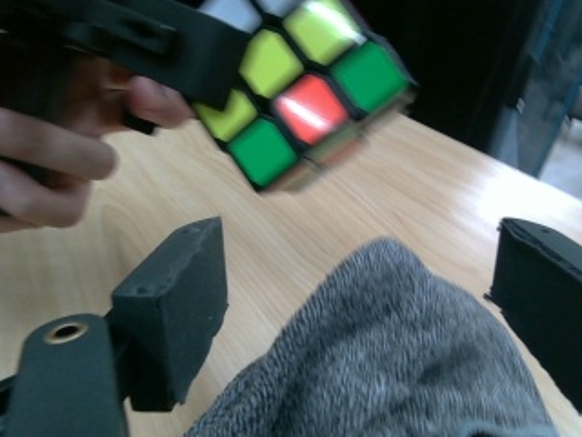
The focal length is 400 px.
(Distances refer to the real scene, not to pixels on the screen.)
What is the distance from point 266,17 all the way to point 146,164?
321 mm

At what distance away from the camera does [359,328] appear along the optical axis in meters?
0.16

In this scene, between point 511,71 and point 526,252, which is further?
point 511,71

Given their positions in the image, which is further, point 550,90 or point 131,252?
point 550,90

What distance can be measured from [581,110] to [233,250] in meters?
3.08

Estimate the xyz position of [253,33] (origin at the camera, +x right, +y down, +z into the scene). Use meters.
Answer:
(-0.010, -0.053, 0.115)

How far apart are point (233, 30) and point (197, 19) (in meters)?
0.01

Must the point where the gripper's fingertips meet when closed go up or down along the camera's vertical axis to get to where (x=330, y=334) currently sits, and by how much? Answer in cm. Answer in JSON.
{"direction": "down", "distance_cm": 3.8}

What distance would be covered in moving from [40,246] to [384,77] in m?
0.27

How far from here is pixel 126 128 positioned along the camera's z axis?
0.21m

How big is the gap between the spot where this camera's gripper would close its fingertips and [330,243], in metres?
0.21

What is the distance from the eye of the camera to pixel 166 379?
0.07 meters

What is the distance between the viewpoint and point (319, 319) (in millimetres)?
158

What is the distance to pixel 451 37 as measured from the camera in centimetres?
124.3

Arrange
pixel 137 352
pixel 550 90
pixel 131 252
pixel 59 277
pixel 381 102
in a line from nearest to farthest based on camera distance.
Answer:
pixel 137 352 < pixel 381 102 < pixel 59 277 < pixel 131 252 < pixel 550 90

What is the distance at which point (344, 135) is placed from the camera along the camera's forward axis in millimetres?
121

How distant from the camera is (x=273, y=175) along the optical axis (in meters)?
0.12

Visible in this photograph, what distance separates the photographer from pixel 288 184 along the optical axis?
0.422ft

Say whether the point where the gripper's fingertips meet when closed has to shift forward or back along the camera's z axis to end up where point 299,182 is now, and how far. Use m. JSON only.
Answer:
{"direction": "forward", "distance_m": 0.022}

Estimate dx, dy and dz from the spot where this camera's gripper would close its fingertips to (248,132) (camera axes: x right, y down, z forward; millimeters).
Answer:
(-32, -35, 12)

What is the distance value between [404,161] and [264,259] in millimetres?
263

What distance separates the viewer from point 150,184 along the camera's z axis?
0.37 metres

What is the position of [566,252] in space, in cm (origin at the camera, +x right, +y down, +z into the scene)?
(5.7, 0.7, 7.6)

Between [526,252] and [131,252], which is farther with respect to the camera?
[131,252]

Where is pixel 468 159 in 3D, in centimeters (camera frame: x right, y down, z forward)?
(23.5, -7.8, 50.3)

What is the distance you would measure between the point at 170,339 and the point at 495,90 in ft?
4.79

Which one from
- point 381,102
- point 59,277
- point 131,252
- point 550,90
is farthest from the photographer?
point 550,90
